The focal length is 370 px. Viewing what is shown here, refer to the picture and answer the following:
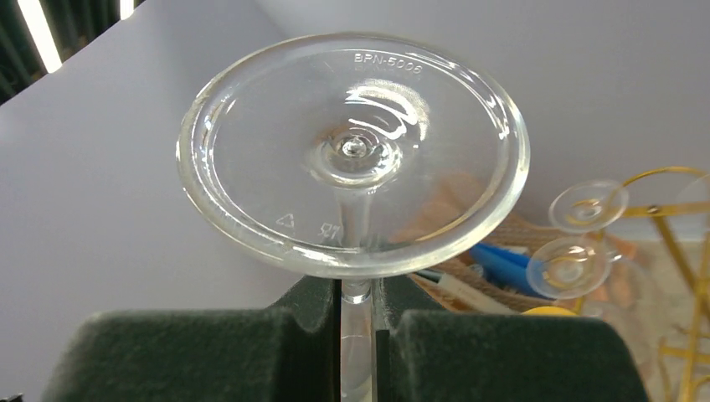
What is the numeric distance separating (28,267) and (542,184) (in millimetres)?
913

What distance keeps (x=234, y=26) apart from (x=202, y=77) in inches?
5.54

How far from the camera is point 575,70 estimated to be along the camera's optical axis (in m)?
0.517

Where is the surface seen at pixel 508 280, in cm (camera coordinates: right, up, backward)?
(24.4, -12.1, -60.2)

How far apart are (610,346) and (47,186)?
771mm

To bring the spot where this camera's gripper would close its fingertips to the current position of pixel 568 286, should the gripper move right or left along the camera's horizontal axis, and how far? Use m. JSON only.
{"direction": "right", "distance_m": 0.183}

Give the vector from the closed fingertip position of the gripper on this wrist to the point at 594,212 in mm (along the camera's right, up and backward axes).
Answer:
(233, 10, -208)

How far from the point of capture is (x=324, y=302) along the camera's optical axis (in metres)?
0.081

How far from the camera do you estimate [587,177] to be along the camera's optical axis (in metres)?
0.654

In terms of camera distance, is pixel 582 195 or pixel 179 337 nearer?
pixel 179 337

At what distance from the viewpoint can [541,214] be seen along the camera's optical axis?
79.8 centimetres

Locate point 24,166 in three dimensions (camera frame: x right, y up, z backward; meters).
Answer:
(-0.538, 0.065, -0.574)

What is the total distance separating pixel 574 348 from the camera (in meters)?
0.033

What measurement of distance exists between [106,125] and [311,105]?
68.8 cm

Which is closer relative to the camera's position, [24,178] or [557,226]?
[557,226]

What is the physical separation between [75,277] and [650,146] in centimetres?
93.2

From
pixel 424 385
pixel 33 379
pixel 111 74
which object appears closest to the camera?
pixel 424 385

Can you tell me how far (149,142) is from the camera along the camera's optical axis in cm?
66.4

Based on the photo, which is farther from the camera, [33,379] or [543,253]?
[33,379]

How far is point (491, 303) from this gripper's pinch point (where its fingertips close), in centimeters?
45.0

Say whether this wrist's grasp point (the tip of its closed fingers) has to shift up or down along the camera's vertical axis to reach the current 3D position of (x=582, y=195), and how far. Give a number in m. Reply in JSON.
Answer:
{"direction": "up", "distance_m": 0.027}

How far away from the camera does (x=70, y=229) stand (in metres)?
0.595

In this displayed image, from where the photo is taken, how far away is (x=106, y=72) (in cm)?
64.2

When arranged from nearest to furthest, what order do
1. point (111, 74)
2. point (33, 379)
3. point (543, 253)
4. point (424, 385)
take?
point (424, 385)
point (543, 253)
point (33, 379)
point (111, 74)

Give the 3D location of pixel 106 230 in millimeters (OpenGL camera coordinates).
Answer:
(-439, -41, -619)

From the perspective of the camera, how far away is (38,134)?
1.923ft

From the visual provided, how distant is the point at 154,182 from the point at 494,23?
2.072 feet
